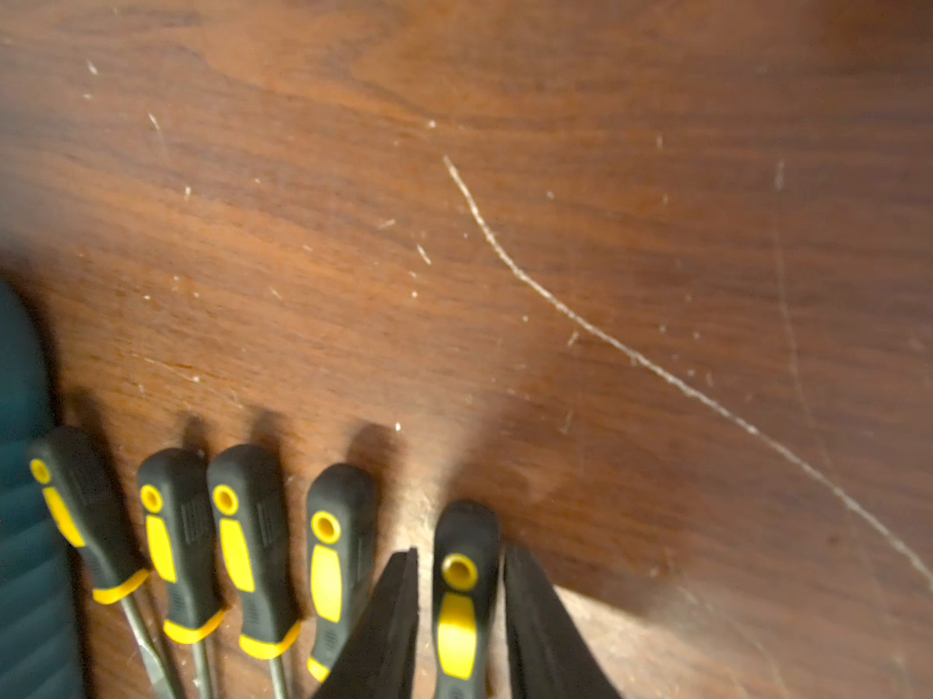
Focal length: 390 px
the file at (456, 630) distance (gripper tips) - 0.01 meters
